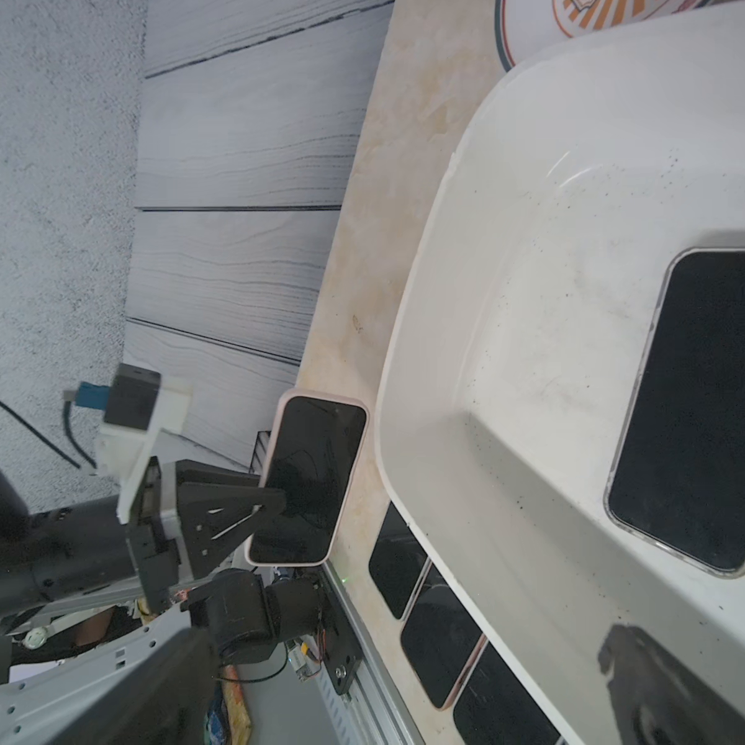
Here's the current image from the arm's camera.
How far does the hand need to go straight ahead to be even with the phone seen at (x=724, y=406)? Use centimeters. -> 12.9 centimeters
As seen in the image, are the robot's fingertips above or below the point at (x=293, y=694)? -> above
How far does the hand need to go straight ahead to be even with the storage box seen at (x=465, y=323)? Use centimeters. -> 24.9 centimeters
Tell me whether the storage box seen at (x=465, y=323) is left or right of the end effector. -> right
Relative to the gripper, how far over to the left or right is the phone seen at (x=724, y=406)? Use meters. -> right by 0.161 meters
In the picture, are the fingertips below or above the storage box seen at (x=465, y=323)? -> below
